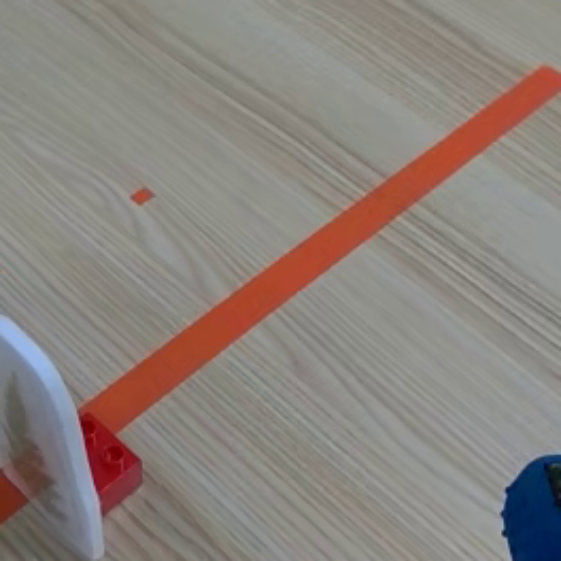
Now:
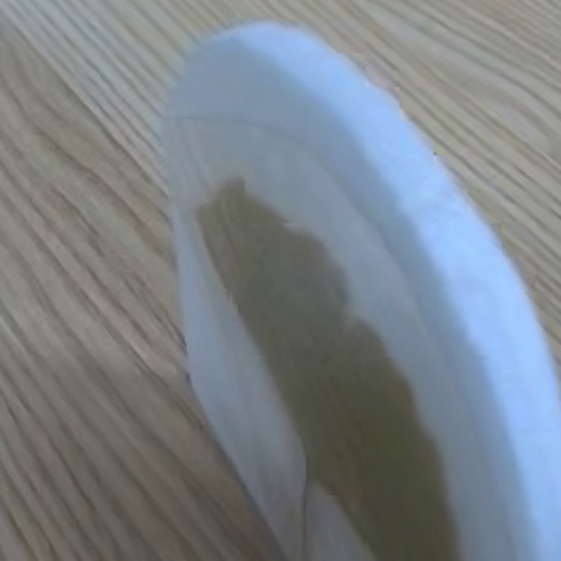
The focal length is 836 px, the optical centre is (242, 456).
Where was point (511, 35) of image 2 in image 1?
[92, 150]
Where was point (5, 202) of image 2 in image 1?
out of view
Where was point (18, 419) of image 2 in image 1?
out of view
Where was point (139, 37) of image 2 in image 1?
out of view
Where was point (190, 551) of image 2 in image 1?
out of view
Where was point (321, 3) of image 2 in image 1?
out of view
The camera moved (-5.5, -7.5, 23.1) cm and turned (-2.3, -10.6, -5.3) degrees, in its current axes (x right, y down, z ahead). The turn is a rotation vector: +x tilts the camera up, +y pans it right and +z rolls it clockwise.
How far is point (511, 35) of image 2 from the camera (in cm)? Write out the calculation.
In image 1: (92, 150)
Lens distortion: too large to triangulate
Estimated depth ≈ 22.7 cm
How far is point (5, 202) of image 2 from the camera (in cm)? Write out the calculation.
In image 1: out of view, so can't triangulate
Estimated depth ≈ 21.5 cm
